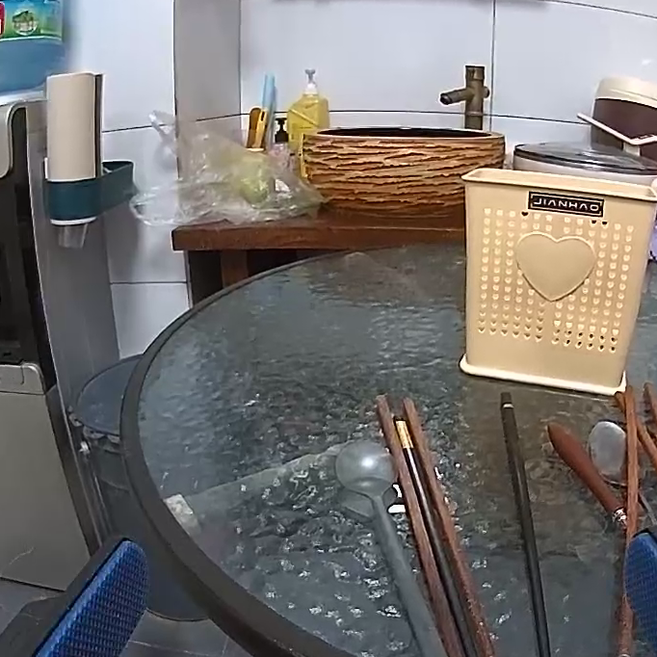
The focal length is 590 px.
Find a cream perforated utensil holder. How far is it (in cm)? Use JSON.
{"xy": [557, 285], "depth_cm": 41.7}
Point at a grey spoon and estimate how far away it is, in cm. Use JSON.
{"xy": [390, 536], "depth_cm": 30.2}
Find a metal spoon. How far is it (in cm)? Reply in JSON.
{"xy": [607, 444], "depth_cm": 35.8}
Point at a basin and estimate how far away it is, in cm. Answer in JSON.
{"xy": [399, 170], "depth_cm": 94.6}
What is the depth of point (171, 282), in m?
1.069
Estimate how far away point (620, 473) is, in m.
0.339
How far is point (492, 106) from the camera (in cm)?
128.2
